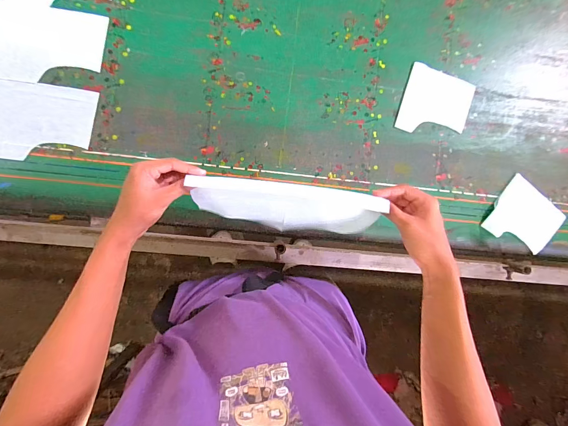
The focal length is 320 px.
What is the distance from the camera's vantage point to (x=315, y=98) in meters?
0.679

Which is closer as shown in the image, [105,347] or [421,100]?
[105,347]

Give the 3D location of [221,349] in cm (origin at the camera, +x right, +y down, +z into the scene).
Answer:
(-7.3, 15.8, 37.4)

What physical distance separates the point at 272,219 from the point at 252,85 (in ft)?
1.046

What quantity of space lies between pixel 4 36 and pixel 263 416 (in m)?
0.823

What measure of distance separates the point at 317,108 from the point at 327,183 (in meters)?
0.165

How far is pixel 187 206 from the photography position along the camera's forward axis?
0.640 metres

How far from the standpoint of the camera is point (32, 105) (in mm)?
599

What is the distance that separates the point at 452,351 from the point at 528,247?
452 mm

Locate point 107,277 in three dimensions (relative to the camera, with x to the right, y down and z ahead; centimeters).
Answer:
(-23.1, 8.3, 41.6)

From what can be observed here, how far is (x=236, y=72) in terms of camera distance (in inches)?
25.89

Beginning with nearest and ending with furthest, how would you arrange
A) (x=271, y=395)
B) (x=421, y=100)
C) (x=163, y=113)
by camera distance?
(x=271, y=395)
(x=163, y=113)
(x=421, y=100)

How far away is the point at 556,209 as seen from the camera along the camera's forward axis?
2.404 ft

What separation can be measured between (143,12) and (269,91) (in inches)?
12.02

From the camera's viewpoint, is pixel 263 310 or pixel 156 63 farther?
pixel 156 63

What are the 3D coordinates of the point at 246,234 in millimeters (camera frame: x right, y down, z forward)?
(-78, 44, 662)

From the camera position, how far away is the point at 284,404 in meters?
0.304

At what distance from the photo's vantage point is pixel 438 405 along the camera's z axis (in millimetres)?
426

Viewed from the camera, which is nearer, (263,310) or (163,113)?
(263,310)

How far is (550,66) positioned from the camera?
0.757m

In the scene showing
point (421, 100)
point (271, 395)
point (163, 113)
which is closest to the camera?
point (271, 395)

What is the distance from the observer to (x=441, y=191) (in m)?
0.698

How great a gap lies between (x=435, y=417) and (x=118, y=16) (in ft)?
2.917
